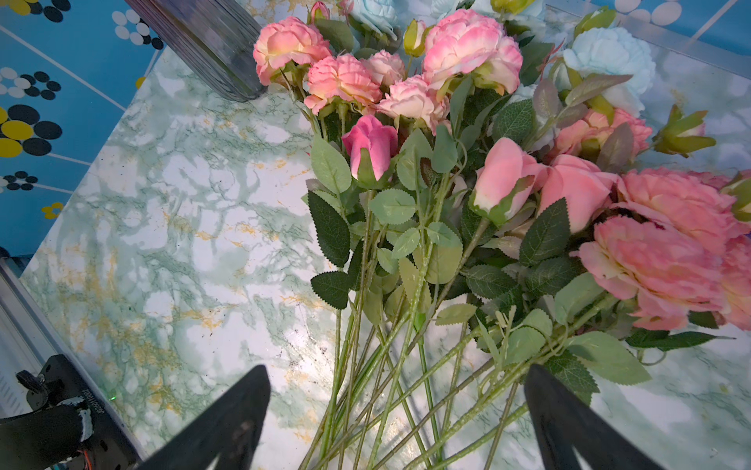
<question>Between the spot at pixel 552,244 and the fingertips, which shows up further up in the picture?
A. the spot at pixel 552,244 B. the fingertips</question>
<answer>A</answer>
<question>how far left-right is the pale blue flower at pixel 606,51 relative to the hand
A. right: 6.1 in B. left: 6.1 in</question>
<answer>A</answer>
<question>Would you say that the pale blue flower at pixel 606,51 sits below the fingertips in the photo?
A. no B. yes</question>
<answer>A</answer>
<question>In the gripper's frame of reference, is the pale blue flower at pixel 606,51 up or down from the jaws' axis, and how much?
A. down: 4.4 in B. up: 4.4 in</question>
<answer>B</answer>
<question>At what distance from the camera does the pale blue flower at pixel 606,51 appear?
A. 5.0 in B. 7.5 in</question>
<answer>B</answer>
